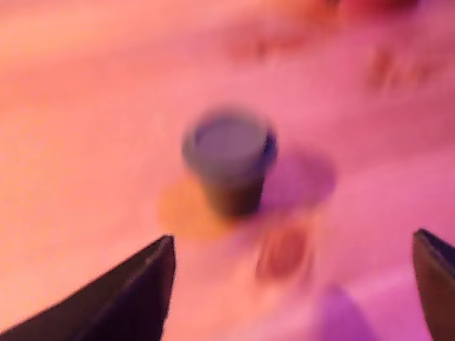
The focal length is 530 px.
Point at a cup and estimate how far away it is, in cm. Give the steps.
Position in the image: (232, 145)
Edges: (210, 204), (243, 111)
Size in pixels = √((243 − 210)² + (204 − 111)²) = 99 px
True size ≈ 3.9 cm
Depth = focal length × true size / size in pixels = 530 × 3.9 / 99 = 20.9 cm
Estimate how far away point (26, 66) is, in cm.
29.4
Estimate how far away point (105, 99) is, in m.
0.275
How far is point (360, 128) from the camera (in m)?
0.263
